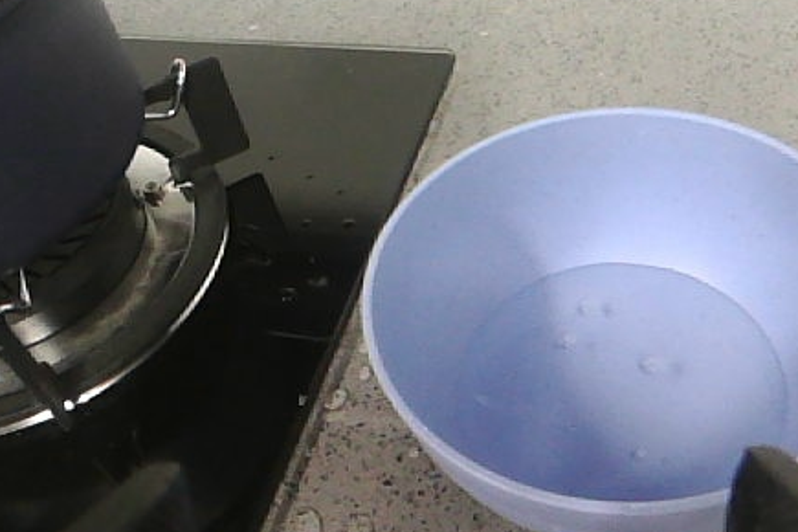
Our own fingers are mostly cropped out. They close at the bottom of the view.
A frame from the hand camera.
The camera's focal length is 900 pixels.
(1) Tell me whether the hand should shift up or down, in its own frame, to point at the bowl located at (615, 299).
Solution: Down
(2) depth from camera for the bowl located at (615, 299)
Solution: 32.8 centimetres
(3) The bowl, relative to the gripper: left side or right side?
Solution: Right
